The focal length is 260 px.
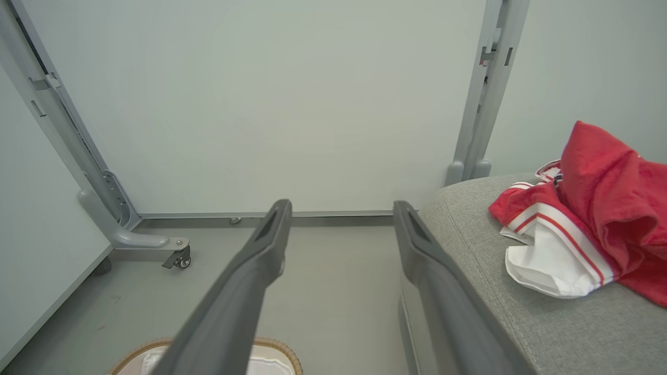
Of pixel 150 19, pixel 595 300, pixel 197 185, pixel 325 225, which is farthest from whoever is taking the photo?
pixel 325 225

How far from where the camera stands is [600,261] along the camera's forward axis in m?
0.196

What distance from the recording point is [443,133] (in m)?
0.620

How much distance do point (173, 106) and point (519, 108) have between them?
2.677 ft

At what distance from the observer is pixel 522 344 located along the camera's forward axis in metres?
0.205

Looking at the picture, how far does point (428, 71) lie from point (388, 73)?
85 millimetres

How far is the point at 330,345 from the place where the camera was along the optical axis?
518mm

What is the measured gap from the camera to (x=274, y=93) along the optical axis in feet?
1.913

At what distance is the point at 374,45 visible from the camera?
0.524 metres

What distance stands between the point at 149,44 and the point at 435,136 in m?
0.678

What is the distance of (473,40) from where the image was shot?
513 mm

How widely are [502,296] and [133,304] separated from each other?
2.576 ft

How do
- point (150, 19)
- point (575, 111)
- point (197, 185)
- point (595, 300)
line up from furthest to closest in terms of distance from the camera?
point (197, 185)
point (575, 111)
point (150, 19)
point (595, 300)

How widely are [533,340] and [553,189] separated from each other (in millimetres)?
137

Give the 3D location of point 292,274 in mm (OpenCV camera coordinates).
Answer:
(-106, 231, 671)

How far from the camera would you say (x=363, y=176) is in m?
0.694

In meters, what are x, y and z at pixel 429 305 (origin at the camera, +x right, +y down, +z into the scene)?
(0.027, 0.034, 0.072)

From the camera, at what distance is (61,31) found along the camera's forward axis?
1.679 feet

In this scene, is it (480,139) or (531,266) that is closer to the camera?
(531,266)

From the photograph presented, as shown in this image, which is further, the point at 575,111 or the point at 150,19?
the point at 575,111

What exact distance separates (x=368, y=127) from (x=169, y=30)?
47.7 centimetres

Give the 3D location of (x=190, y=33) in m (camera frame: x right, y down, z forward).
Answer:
(-0.295, -0.320, 0.517)

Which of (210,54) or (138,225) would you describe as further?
(138,225)
